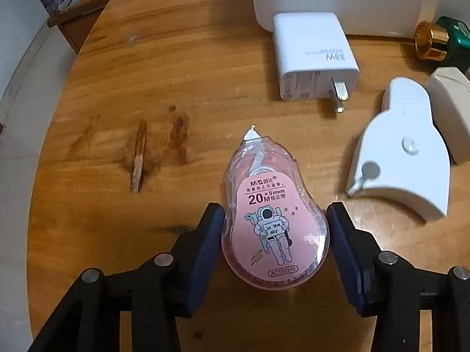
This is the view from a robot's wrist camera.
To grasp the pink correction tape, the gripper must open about 4 centimeters.
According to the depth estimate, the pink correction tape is 10 centimeters from the camera.
